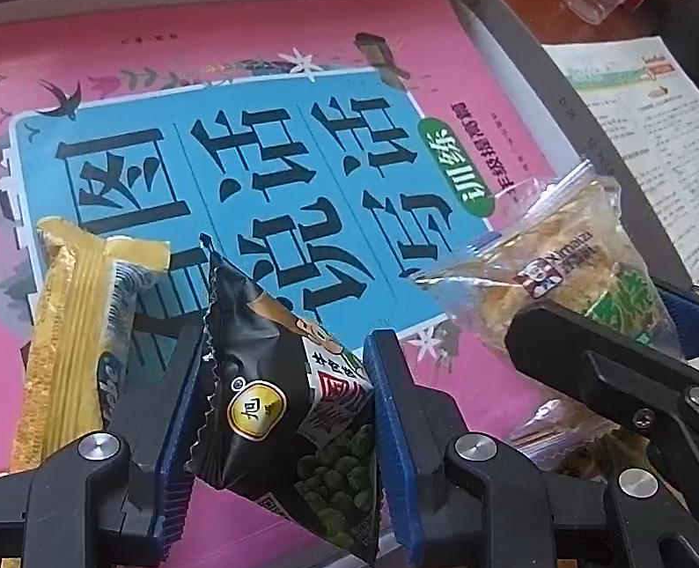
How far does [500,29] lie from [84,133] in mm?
217

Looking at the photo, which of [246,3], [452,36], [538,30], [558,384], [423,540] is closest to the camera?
[423,540]

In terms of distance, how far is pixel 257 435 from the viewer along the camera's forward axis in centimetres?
9.2

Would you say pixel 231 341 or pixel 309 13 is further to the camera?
pixel 309 13

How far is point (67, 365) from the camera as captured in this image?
112 millimetres

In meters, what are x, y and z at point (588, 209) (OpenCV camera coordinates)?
(0.067, -0.019, 0.141)

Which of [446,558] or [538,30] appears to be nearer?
[446,558]

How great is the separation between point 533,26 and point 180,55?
0.880ft

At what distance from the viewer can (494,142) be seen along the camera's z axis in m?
0.24

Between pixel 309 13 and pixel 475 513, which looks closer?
pixel 475 513

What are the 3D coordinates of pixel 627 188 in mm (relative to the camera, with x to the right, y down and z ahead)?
(133, -41, 232)

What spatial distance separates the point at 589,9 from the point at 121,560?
48.3 cm

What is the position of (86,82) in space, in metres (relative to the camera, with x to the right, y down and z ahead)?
(-0.096, -0.072, 0.173)

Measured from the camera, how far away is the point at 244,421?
91 millimetres

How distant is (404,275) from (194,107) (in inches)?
3.86

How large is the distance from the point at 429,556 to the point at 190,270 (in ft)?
0.38

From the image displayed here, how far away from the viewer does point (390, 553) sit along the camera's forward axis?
12.9 cm

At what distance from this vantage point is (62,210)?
0.499 feet

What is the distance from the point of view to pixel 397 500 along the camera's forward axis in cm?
8.6

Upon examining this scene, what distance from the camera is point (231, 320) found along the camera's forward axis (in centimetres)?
10.4

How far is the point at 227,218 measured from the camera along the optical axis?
17.4cm

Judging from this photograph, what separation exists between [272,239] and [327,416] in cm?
8.9

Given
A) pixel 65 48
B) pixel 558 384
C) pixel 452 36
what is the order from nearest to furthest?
1. pixel 558 384
2. pixel 65 48
3. pixel 452 36
